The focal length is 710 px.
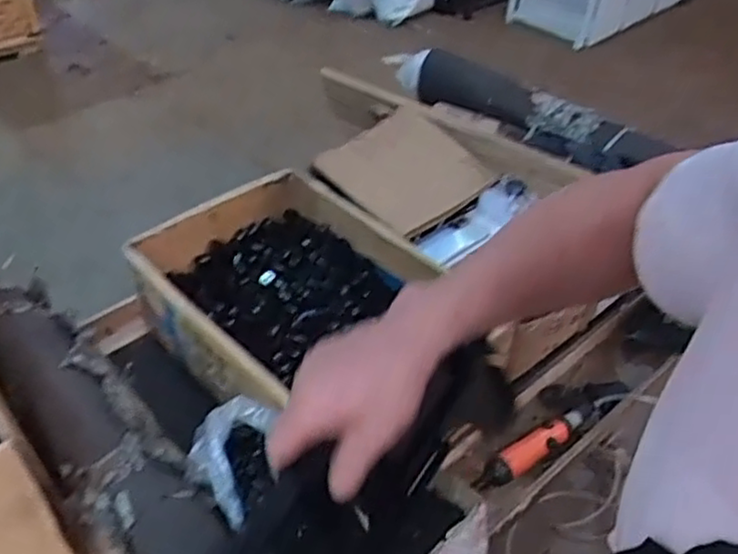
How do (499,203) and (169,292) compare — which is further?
(499,203)

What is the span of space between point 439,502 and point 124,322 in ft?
2.086

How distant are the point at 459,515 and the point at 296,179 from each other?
0.631 metres

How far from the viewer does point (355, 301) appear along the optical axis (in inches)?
47.47

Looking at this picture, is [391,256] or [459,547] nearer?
[459,547]

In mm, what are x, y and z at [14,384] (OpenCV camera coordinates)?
(-463, 141, 932)

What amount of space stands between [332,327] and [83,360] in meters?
0.393

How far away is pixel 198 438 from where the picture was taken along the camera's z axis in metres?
0.862

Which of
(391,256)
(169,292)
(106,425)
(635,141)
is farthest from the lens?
(635,141)

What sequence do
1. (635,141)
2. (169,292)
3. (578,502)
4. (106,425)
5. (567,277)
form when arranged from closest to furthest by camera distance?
(567,277)
(106,425)
(169,292)
(635,141)
(578,502)

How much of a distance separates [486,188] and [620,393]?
17.80 inches

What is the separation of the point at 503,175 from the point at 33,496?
94.4 centimetres

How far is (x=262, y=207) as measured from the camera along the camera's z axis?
1274 millimetres

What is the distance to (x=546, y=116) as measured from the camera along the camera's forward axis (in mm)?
1363

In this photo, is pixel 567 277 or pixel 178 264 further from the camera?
pixel 178 264

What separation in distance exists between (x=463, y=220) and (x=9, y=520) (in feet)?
2.889

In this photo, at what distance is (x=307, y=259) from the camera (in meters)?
1.232

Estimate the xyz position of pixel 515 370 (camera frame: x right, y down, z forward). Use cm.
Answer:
(23.4, 15.0, 114.4)

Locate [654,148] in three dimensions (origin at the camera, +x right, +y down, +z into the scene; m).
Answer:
(0.520, -0.235, 1.299)

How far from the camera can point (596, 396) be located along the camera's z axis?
114.9 centimetres

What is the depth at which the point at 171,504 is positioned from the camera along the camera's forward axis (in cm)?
78.5

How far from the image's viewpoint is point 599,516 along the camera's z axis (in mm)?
1639

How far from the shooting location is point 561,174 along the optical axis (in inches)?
51.36
